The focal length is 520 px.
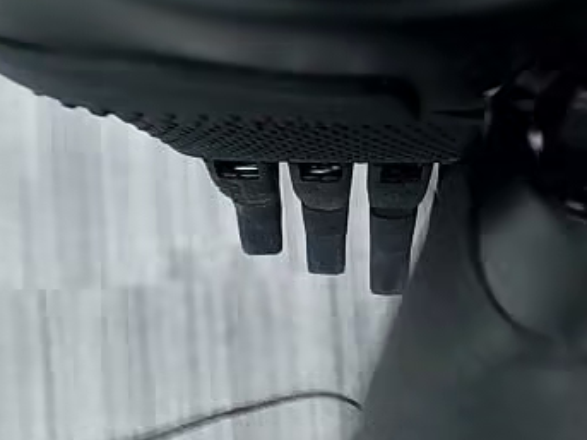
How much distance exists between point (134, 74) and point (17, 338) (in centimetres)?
68.9

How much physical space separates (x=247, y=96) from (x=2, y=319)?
70.0cm

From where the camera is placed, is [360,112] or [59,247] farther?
[59,247]

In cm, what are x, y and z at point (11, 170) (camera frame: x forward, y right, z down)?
(68.2, -33.0, -5.6)

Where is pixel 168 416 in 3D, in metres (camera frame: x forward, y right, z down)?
(0.632, -0.146, 0.235)

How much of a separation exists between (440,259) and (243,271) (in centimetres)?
54.5

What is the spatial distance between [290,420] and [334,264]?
484 mm

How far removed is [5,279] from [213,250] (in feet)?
0.807

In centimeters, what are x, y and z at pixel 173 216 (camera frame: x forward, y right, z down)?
(64.8, -13.9, -0.3)

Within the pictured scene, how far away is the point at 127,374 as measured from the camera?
641 mm

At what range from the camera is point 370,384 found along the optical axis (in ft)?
0.400

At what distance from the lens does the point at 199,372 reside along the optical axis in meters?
0.631

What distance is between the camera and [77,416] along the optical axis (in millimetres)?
644

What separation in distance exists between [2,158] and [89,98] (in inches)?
27.11

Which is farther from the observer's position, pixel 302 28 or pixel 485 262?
pixel 485 262

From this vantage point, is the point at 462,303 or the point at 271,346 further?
the point at 271,346

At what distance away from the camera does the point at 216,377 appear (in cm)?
62.8

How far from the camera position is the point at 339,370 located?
60.9cm

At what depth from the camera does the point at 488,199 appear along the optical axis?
0.293 ft

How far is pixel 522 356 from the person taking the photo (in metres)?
0.085

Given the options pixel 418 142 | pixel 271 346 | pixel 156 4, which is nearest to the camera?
pixel 156 4

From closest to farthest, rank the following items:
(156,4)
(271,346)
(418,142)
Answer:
(156,4) → (418,142) → (271,346)

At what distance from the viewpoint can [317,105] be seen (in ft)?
0.221
